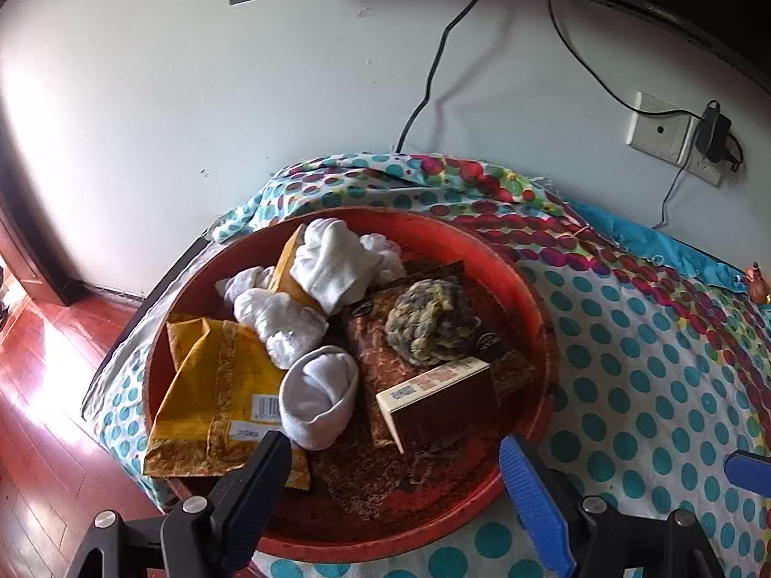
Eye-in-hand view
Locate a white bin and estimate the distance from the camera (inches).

Not in this picture

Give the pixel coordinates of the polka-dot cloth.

(651, 347)

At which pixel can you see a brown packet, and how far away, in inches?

(370, 341), 9.0 in

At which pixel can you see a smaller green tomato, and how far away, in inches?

Not in view

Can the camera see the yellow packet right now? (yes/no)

Yes

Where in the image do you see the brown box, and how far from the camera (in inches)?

(445, 402), 7.1 in

